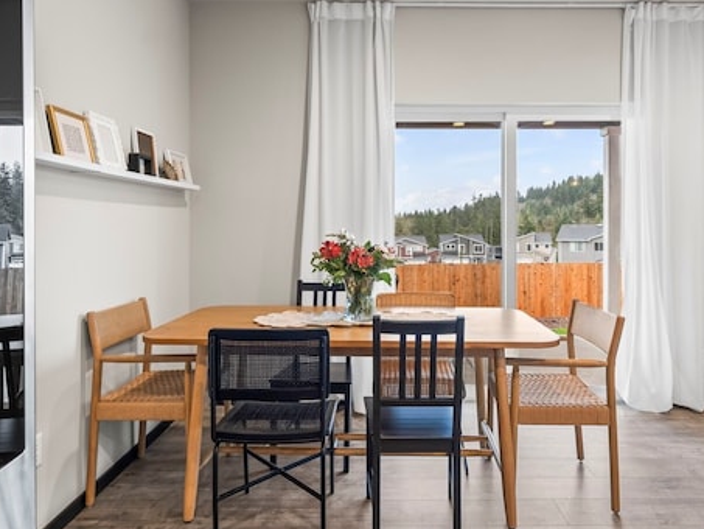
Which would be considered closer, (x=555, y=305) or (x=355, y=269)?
(x=355, y=269)

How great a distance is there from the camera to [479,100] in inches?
166

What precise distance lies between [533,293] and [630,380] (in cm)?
88

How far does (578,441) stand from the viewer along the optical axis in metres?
3.16

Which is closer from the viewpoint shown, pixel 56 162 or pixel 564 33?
pixel 56 162

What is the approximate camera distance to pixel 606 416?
2.55m

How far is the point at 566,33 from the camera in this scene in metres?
4.15

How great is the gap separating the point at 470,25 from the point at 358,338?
106 inches

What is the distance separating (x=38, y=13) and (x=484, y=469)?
2.86 meters

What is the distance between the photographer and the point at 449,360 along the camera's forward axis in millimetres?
3324

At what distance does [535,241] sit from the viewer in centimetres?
436

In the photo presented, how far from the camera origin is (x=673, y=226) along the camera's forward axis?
13.4 feet

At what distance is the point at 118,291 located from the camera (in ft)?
10.3

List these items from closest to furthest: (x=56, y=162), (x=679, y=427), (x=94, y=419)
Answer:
(x=56, y=162), (x=94, y=419), (x=679, y=427)

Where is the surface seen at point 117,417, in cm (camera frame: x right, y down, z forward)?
(-102, 67, 272)

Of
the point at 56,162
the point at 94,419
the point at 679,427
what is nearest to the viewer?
the point at 56,162

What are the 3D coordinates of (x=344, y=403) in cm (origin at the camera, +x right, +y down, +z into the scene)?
(-4, 78, 343)

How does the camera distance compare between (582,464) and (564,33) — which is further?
(564,33)

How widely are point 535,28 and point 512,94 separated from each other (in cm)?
48

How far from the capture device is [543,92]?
418 cm

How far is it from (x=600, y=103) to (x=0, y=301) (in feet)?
13.6

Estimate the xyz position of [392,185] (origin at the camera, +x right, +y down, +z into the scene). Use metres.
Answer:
(0.28, -0.54, 4.17)

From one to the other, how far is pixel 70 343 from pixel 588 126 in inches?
142
